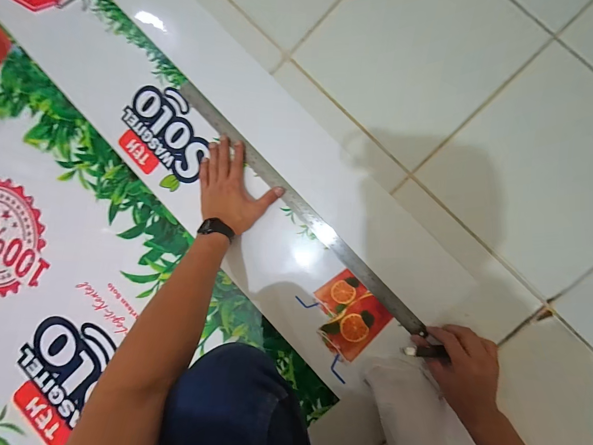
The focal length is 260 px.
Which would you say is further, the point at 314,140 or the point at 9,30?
the point at 9,30

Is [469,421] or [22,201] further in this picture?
[22,201]

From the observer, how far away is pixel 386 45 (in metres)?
0.550

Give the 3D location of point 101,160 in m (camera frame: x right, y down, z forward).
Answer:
(-0.387, -0.123, 0.523)

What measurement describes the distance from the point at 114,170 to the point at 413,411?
0.682 m

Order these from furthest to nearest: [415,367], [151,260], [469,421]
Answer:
[151,260], [415,367], [469,421]

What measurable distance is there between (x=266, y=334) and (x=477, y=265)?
0.377m

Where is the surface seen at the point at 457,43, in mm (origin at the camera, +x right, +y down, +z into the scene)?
(293, -326, 481)

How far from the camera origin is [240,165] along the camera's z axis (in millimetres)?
469

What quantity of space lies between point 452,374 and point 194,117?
0.610m

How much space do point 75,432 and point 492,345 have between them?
514 millimetres

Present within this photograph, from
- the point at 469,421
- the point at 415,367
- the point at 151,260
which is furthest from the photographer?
the point at 151,260

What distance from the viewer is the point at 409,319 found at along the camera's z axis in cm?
44.9

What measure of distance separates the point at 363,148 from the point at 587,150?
33.9 cm

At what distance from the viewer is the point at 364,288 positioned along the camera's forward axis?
1.492 ft

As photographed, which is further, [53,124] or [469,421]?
[53,124]

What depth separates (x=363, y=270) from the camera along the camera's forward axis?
45.8 cm

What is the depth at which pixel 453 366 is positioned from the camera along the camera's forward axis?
39.8 cm

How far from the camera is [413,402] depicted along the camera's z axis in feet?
1.394

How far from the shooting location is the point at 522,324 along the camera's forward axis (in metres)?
0.422

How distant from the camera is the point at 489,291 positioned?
0.423m

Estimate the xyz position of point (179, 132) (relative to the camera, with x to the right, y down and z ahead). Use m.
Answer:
(-0.222, -0.171, 0.500)

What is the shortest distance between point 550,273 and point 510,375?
192 mm
